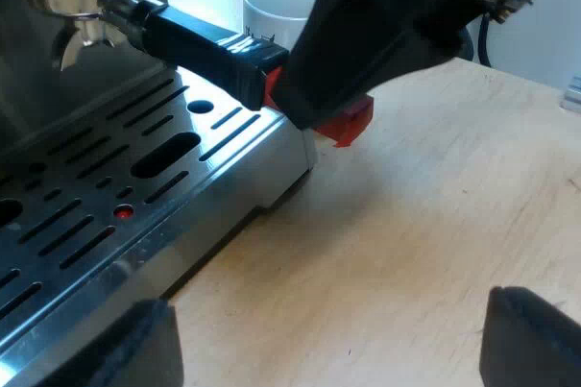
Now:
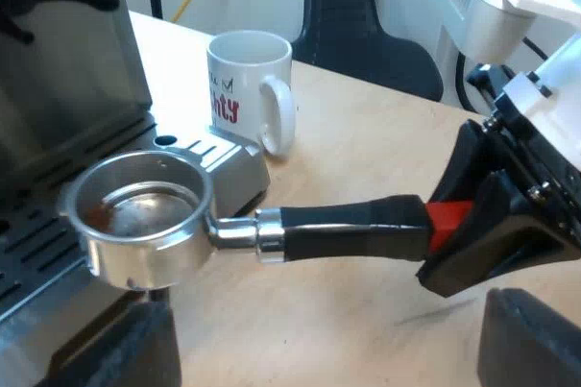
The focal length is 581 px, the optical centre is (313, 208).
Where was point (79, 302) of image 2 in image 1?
[111, 307]
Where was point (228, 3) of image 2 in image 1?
out of view
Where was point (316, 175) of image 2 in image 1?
[365, 149]
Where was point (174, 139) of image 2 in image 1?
[210, 106]
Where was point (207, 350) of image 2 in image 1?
[260, 362]
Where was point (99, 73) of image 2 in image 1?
hidden
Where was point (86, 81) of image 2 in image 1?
hidden
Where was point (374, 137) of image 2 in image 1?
[426, 106]
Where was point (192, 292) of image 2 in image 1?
[236, 288]
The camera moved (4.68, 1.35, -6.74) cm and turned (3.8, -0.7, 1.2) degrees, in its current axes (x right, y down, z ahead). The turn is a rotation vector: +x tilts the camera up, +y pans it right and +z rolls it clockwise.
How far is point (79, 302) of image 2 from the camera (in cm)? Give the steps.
Match in image 1: (111, 307)
Lens distortion: small
Corrected for the turn = (111, 307) rotated by (-3.8, 0.7, -1.2) degrees = (119, 351)
Disparity in y = 351 - 302 = 49 px
Pixels from centre = 351 - 208 = 143 px
Depth = (focal length × move down - pixels from centre × move ahead) / disparity = (581 × 1.35 - 143 × (-6.74)) / 49 = (784.35 - (-963.82)) / 49 = 1748.17 / 49 = 35.7 cm
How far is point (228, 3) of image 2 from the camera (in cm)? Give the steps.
Match in image 1: out of view, so can't triangulate
Depth ≈ 162.0 cm
